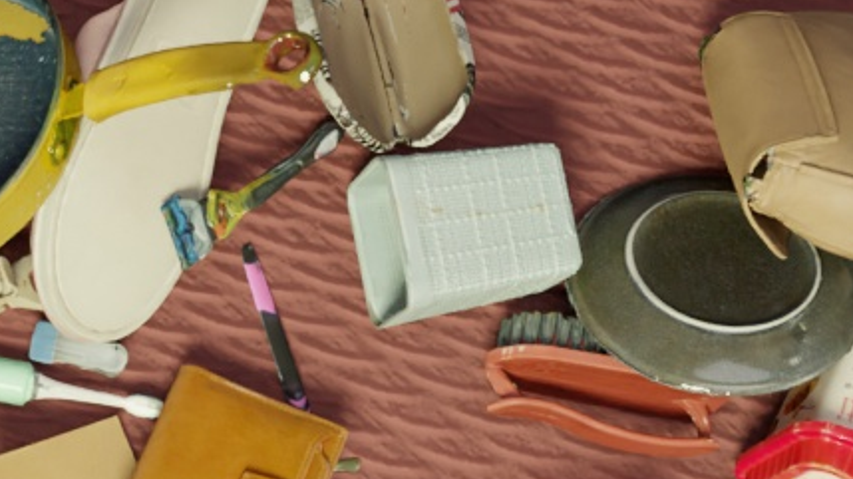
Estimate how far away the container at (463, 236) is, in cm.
107.0
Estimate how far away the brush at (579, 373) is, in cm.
108.2
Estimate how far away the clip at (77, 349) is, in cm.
105.8
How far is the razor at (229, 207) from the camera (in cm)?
106.6
